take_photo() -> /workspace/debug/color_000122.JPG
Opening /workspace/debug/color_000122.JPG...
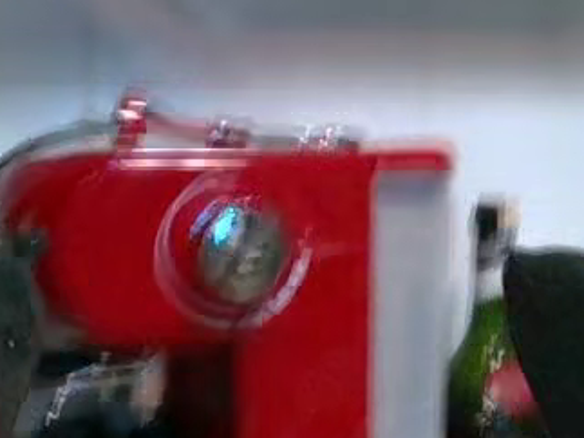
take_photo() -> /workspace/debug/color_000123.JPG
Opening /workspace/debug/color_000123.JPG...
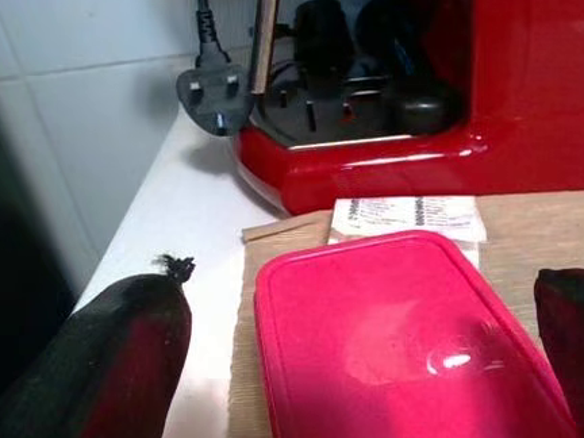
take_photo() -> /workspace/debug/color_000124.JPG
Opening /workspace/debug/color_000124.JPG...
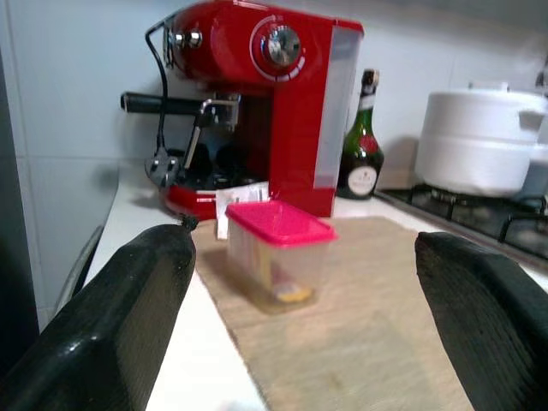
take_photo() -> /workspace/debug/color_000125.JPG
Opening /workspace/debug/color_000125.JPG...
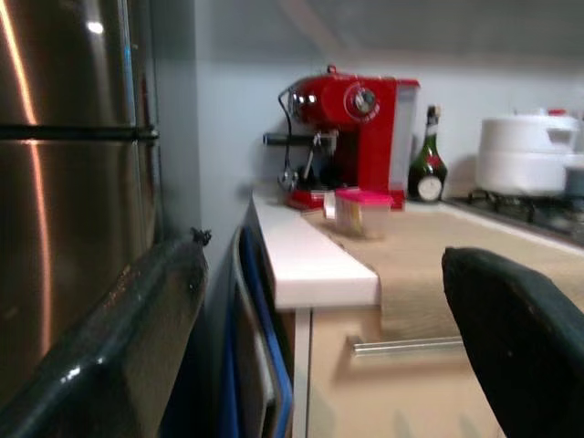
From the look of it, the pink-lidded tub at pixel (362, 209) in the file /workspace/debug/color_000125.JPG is 0.54 meters from the camera.
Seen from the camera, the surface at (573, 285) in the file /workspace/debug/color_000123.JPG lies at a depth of 0.09 meters.
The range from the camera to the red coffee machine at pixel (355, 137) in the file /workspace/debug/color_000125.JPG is 0.76 meters.
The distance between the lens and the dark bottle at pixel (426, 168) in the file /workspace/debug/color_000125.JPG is 0.90 meters.
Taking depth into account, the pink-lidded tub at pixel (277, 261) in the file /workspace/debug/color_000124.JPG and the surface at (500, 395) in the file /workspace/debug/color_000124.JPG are 0.20 meters apart.
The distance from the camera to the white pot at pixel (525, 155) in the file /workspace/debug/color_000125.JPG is 0.80 meters.
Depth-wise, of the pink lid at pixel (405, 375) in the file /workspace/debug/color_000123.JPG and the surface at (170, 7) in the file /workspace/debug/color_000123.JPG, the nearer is the pink lid at pixel (405, 375) in the file /workspace/debug/color_000123.JPG.
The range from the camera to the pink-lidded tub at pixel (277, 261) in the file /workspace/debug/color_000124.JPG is 0.26 meters.
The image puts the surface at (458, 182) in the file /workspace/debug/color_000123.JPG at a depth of 0.29 meters.
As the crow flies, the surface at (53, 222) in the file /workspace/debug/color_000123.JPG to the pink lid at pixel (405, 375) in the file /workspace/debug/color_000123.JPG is 0.49 meters.
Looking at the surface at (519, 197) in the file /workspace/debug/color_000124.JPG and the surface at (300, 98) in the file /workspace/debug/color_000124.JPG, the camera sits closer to the surface at (300, 98) in the file /workspace/debug/color_000124.JPG.
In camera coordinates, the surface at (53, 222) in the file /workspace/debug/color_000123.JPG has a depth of 0.54 meters.
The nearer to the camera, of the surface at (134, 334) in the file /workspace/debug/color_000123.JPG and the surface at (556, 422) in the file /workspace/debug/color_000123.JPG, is the surface at (134, 334) in the file /workspace/debug/color_000123.JPG.
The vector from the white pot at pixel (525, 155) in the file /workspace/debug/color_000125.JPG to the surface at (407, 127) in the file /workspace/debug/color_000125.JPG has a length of 0.28 meters.
